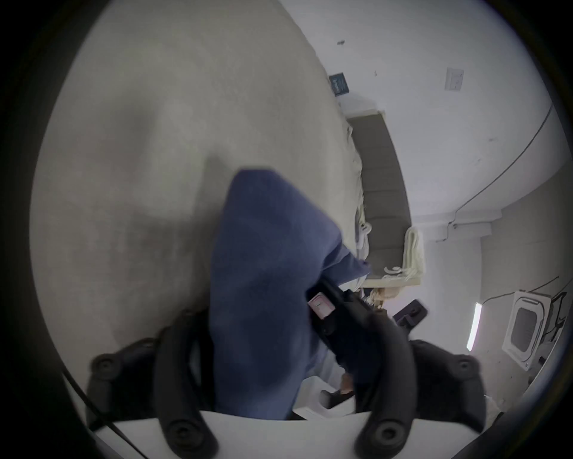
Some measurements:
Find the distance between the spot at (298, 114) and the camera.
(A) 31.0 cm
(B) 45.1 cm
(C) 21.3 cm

(C)

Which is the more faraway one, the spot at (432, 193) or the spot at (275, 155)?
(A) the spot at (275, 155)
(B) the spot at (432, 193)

(B)

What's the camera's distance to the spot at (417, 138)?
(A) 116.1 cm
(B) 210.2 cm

(A)

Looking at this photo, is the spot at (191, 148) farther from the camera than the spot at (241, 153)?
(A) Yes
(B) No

(B)

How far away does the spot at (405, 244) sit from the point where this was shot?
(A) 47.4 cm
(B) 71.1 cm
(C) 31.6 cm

(B)

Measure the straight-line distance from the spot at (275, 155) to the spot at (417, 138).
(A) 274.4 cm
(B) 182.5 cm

(B)

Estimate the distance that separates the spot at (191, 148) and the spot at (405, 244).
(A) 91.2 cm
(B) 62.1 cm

(A)

